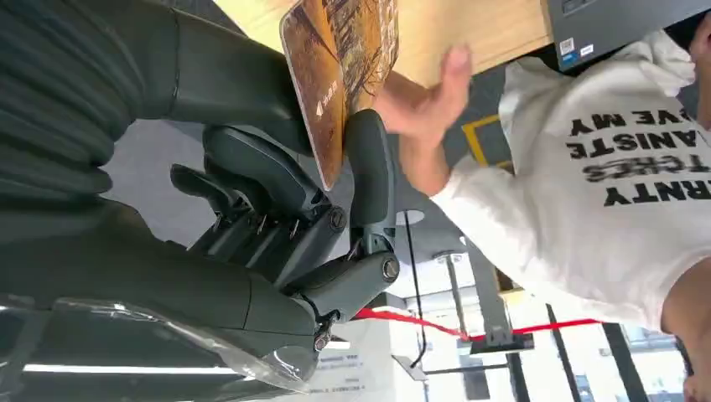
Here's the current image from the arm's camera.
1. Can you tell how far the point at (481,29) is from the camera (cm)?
approx. 45.1 centimetres
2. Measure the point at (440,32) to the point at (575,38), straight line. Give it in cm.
approx. 17.7 centimetres
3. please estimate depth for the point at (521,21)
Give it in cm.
approx. 44.6 centimetres
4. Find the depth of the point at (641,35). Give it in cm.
approx. 47.0 centimetres
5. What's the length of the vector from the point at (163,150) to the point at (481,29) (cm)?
approx. 183.2 centimetres
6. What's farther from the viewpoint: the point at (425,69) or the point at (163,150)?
the point at (163,150)
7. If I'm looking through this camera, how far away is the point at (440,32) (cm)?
approx. 45.1 centimetres
